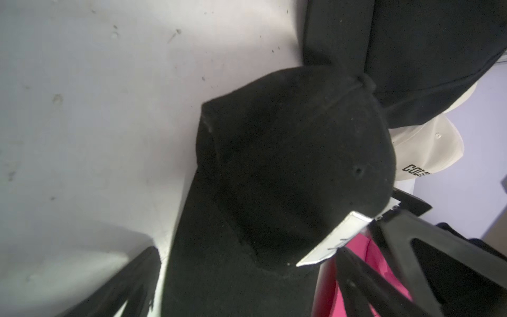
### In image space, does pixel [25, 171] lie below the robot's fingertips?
No

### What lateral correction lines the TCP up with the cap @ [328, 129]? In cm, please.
Right 3.6 centimeters

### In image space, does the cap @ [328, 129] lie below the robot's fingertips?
No

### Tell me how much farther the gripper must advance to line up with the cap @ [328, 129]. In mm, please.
Approximately 16 millimeters

